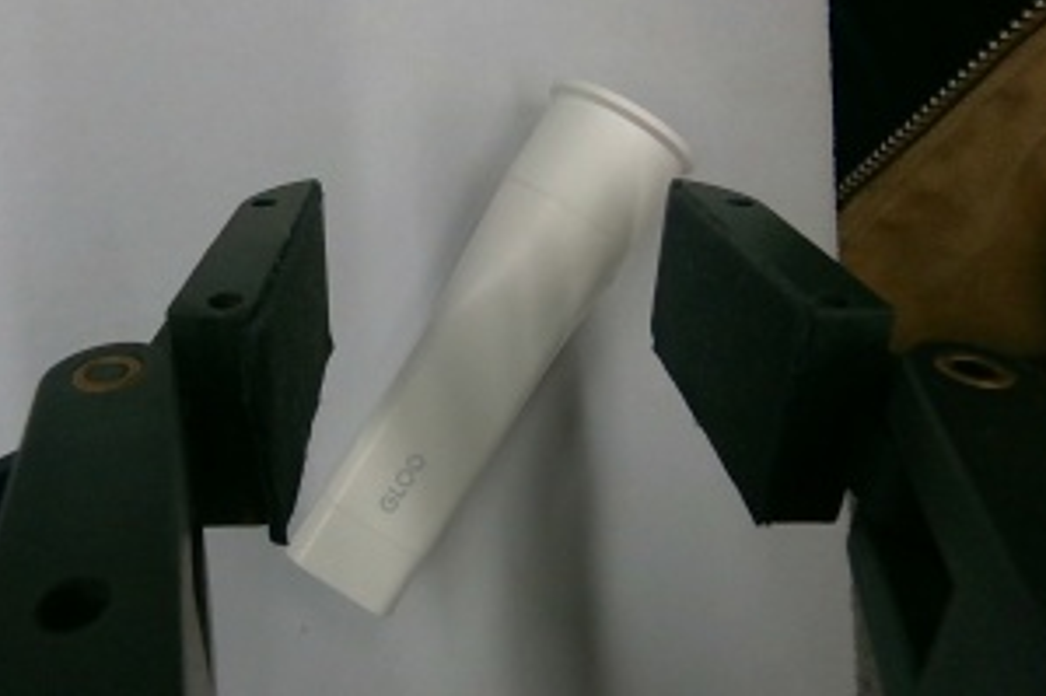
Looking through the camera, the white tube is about 11.9 cm away.
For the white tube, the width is 2.0 cm.
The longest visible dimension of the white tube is 9.2 cm.
